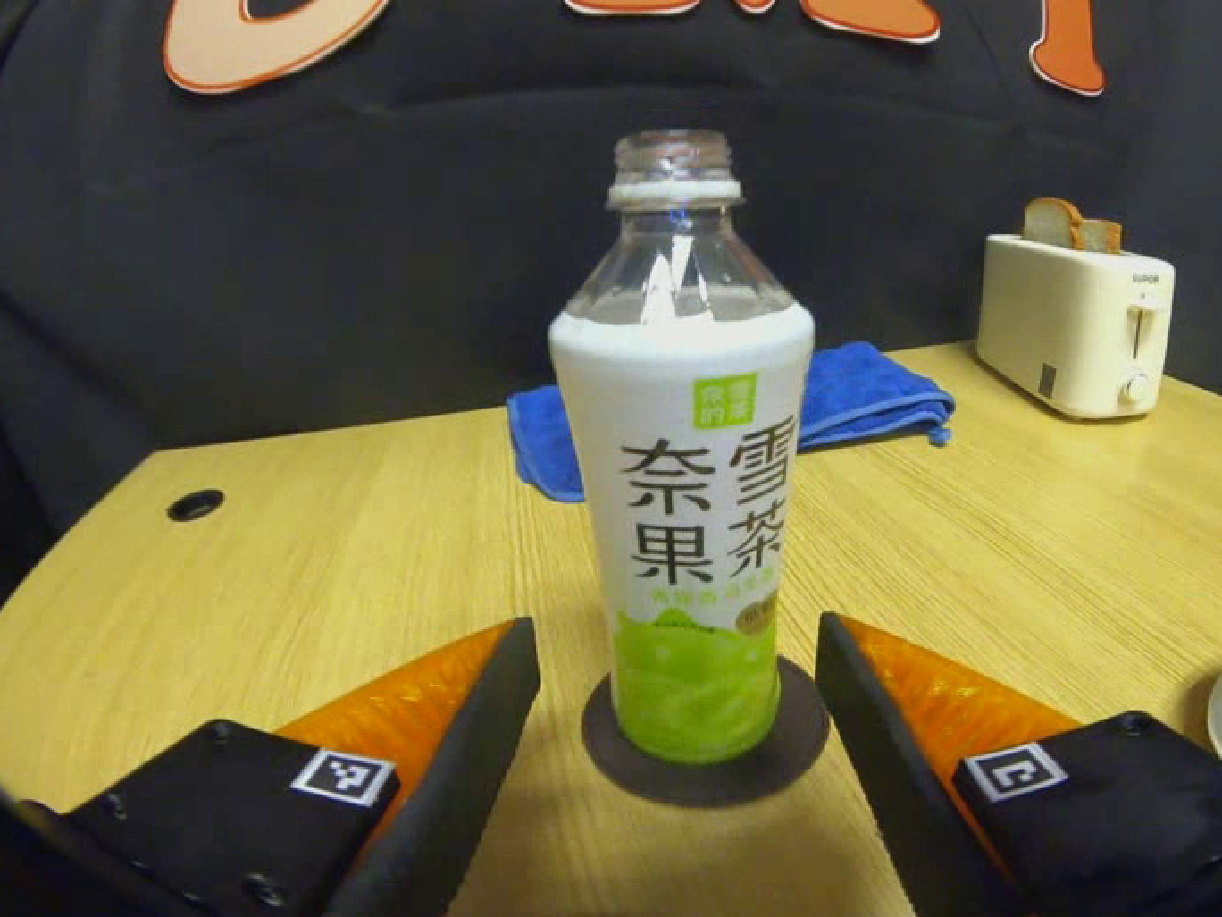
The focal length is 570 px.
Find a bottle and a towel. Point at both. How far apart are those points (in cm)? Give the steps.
Bottle: at (681, 331), depth: about 10.5 cm
Towel: at (872, 397), depth: about 45.2 cm
Offset in the image plane: about 16.5 cm
Depth offset = 45.2 - 10.5 = 34.7 cm
Distance = sqrt(offset in the image plane^2 + depth offset^2) = sqrt(16.5^2 + 34.7^2) = 38.4 cm
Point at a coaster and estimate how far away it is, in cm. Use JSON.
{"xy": [761, 773], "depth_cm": 16.1}
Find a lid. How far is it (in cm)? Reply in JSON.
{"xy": [674, 161], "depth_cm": 11.0}
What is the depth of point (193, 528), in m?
0.315
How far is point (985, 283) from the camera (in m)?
0.585
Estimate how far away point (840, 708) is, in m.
0.119
